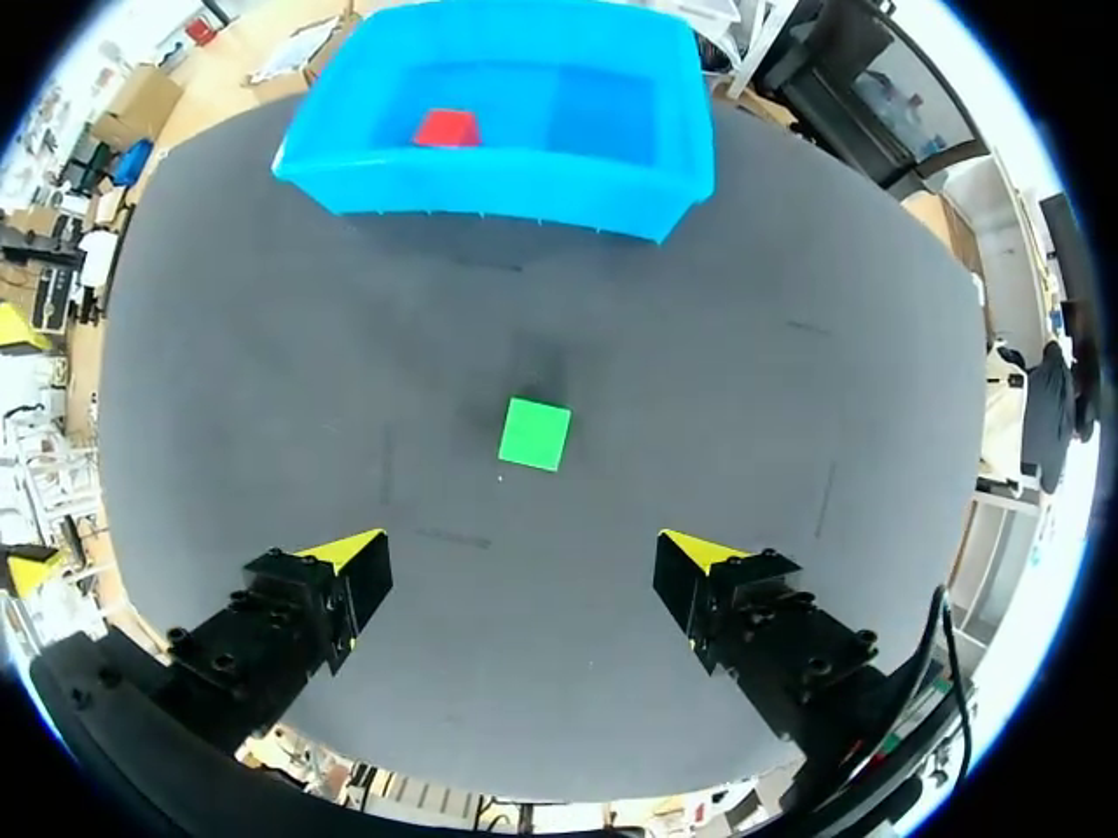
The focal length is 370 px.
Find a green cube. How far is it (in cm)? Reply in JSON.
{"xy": [535, 433], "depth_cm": 16.8}
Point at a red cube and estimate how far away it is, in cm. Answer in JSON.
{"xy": [446, 128], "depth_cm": 16.3}
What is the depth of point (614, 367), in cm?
19.5
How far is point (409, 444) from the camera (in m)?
0.199
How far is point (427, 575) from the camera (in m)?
0.202
